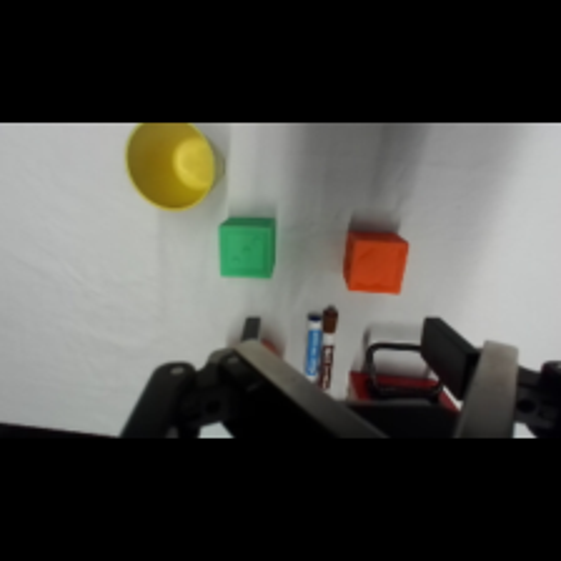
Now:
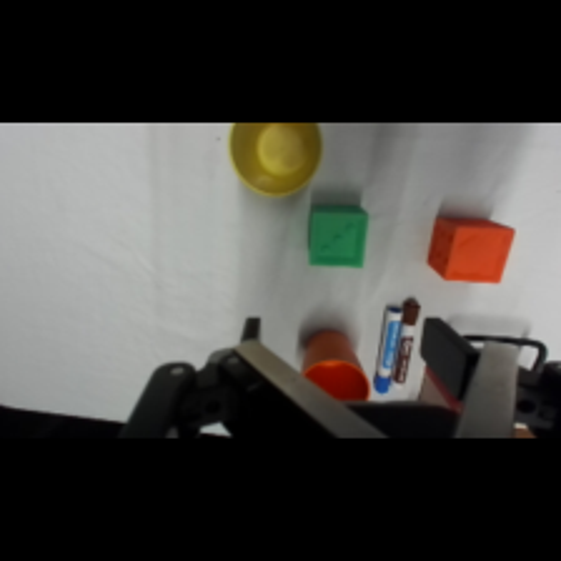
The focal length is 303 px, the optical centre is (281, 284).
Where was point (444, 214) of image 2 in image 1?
[354, 227]
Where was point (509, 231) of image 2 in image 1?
[404, 244]
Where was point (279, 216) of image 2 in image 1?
[199, 228]
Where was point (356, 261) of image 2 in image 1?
[265, 273]
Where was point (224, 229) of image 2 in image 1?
[147, 240]
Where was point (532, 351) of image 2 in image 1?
hidden
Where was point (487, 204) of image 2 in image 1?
[394, 218]
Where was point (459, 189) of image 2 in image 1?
[366, 204]
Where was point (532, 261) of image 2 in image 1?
[440, 272]
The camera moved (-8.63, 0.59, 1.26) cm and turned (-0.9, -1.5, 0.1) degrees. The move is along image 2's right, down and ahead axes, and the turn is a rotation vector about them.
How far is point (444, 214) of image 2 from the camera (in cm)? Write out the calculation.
In image 1: (354, 227)
Lens distortion: small
Without the rotation = (354, 227) rotated by (0.9, 1.5, -0.1) degrees = (363, 222)
Disparity in x = 363 − 444 = -81 px
Pixels from centre = 363 − 281 = 82 px
Depth = (focal length × move right − pixels from centre × move ahead) ÷ disparity = (303 × (-8.63) − 82 × 1.26) ÷ (-81) = (-2614.89 − 103.32) ÷ (-81) = -2718.21 ÷ (-81) = 33.6 cm
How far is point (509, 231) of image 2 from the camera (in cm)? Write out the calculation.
In image 1: (404, 244)
Lens distortion: small
Without the rotation = (404, 244) rotated by (0.9, 1.5, -0.1) degrees = (414, 238)
Disparity in x = 414 − 509 = -95 px
Pixels from centre = 414 − 281 = 133 px
Depth = (focal length × move right − pixels from centre × move ahead) ÷ disparity = (303 × (-8.63) − 133 × 1.26) ÷ (-95) = (-2614.89 − 167.58) ÷ (-95) = -2782.47 ÷ (-95) = 29.3 cm
